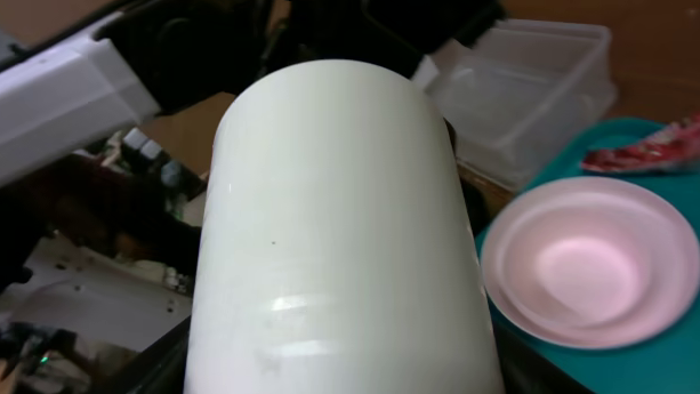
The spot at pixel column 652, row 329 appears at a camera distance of 31 centimeters.
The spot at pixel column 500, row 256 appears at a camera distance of 42 centimeters.
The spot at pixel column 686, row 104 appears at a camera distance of 42 centimeters.
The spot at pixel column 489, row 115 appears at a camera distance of 59 centimeters.
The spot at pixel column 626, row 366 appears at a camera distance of 32 centimeters.
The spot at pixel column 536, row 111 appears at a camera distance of 40 centimeters.
